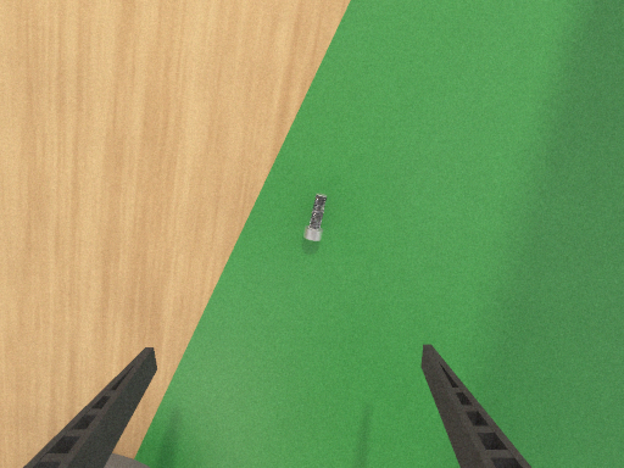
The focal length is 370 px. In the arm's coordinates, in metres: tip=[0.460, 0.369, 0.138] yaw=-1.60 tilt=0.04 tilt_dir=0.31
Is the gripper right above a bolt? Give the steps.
Bolt: at (316, 219)
Going straight down, the gripper lands at: (297, 287)
Error right in the picture ~ 0.011 m
Error up in the picture ~ 0.039 m
Picture right, in the arm's axes = (cos(yaw), sin(yaw)) = (cos(-1.60), sin(-1.60)) = (-0.029, -1.000)
Picture up, in the arm's axes = (-sin(yaw), cos(yaw)) = (1.000, -0.029)
Move = error right * picture right + error up * picture up = 0.011 * (-0.029, -1.000) + 0.039 * (1.000, -0.029) = (0.039, -0.012) m
Goal = tip + move = (0.460, 0.369) + (0.039, -0.012) = (0.499, 0.357) m
Length of the move = sqrt(0.039**2 + (-0.012)**2) = 0.041 m
Lined up (within 0.02 m)? 0.041 >= 0.02, so no
